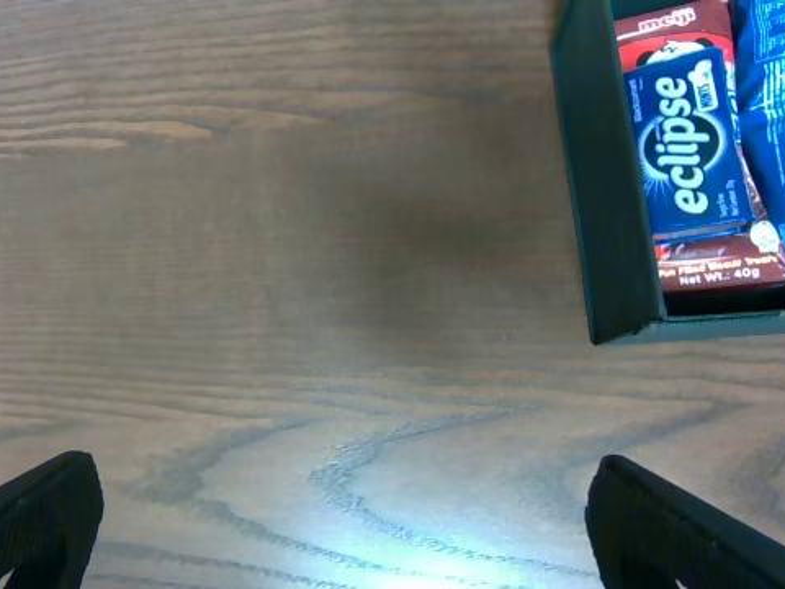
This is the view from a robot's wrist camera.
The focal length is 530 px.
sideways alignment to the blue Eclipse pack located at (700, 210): Right 145 millimeters.
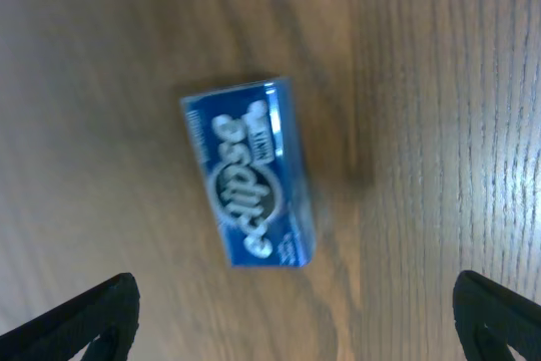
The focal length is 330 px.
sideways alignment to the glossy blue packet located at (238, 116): Left 20 millimeters.
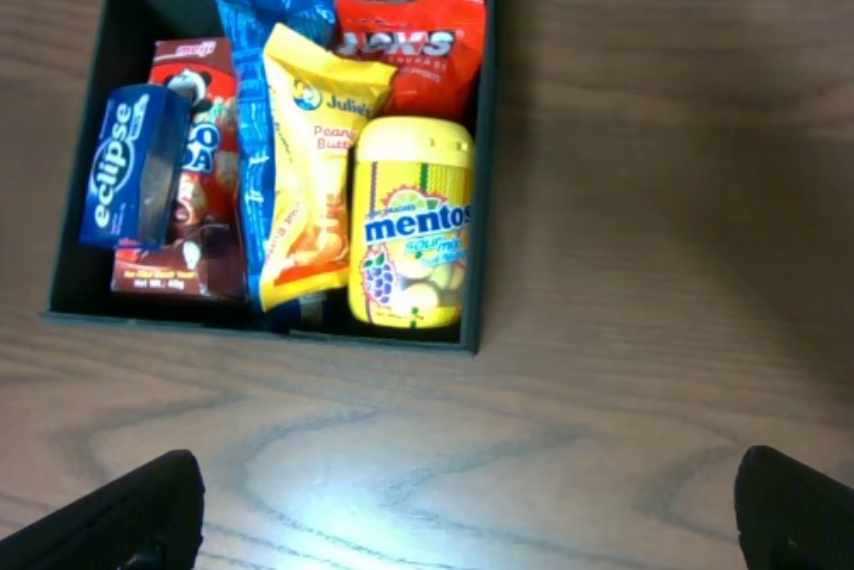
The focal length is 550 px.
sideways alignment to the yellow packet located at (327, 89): Left 59 millimeters.
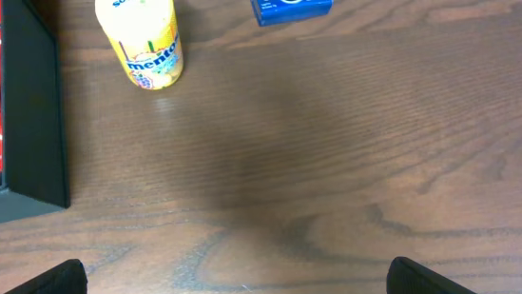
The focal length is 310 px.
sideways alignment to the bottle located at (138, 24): Left 68 millimeters.
